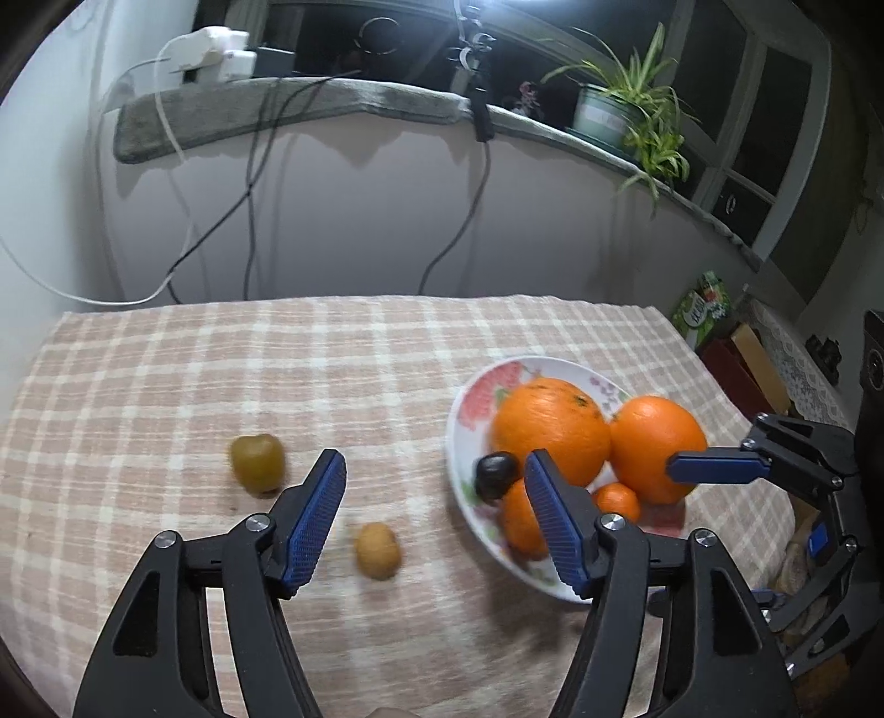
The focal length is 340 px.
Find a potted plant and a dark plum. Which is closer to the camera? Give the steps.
Potted plant: pixel (625, 109), depth ≈ 37.1 cm
Dark plum: pixel (495, 476), depth ≈ 15.5 cm
Depths: 15.5 < 37.1
Closer to the camera: dark plum
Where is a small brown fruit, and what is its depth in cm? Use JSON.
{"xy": [378, 550], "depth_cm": 13.9}
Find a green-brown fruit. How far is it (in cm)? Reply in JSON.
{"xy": [256, 463], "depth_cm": 15.0}
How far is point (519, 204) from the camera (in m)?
0.437
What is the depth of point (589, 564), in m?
0.065
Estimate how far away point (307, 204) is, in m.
0.360
